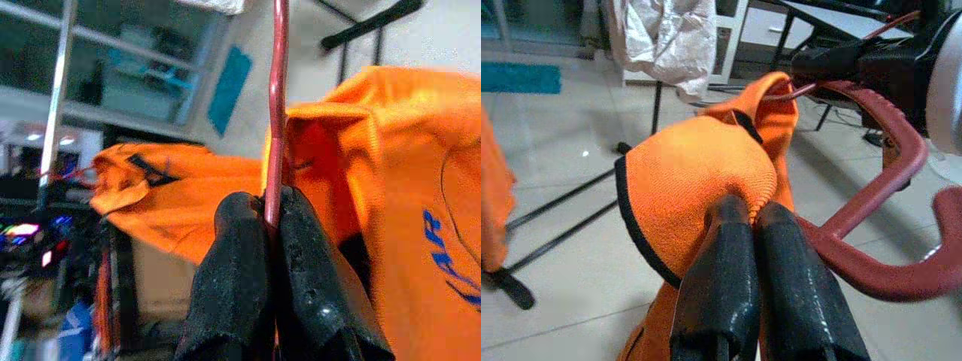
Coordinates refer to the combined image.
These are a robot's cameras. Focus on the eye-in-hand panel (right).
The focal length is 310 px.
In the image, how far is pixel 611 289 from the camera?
833 mm

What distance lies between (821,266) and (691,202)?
0.185 ft

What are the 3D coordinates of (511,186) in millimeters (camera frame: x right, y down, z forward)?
(-588, 13, 843)

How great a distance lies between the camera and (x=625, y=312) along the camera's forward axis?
79.9 cm

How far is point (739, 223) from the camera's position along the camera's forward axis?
74mm

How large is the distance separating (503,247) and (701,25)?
793mm

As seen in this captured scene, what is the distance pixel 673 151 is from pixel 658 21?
0.90 meters

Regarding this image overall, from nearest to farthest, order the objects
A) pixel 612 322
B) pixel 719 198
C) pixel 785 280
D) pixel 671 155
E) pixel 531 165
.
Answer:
1. pixel 785 280
2. pixel 719 198
3. pixel 671 155
4. pixel 612 322
5. pixel 531 165

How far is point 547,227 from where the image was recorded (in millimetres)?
912

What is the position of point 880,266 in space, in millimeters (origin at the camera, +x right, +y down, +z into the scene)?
(38, 20, 72)

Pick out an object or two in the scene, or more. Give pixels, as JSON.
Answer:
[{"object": "red hanger", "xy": [879, 277]}]

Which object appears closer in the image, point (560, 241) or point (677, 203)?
point (677, 203)

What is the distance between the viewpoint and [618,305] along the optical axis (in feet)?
2.65

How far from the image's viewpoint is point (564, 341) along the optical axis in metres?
0.73

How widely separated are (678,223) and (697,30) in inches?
34.15

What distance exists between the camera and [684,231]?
107 millimetres

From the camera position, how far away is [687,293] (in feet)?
0.20

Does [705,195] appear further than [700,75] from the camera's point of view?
No
